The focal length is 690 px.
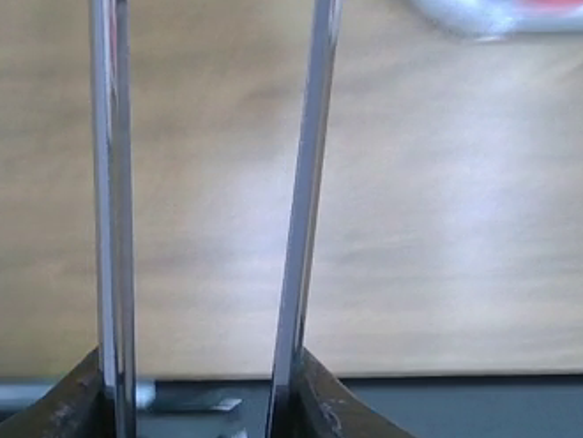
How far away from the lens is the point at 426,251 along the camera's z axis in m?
0.32

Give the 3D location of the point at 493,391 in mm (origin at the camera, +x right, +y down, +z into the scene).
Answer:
(99, 86, 348)

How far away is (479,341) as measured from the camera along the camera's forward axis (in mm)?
341

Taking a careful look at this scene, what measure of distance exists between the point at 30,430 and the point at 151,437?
0.26m

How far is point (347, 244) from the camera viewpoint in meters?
0.32

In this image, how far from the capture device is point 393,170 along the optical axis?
0.31m

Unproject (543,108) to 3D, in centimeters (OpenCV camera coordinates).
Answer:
(10.5, -4.6, 31.0)

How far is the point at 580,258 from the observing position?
13.09 inches

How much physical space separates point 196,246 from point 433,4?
0.456 ft

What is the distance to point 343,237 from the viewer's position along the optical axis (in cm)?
31.8

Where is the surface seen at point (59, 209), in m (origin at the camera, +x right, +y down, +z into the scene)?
(-0.104, -0.005, 0.301)

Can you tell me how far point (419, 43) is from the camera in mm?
297

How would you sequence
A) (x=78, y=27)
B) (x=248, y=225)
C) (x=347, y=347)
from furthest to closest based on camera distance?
(x=347, y=347), (x=248, y=225), (x=78, y=27)

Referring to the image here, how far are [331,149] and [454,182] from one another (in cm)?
5.7

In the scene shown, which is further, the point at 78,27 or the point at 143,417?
the point at 143,417

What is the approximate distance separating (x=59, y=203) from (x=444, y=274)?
0.587 feet

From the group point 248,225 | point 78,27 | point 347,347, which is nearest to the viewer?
point 78,27

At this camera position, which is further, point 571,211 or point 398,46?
point 571,211

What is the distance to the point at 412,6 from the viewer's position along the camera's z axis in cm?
29.2

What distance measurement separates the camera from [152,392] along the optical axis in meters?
0.33

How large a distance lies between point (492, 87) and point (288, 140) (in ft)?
0.29

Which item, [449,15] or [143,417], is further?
[143,417]

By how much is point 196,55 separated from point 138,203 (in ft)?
0.23
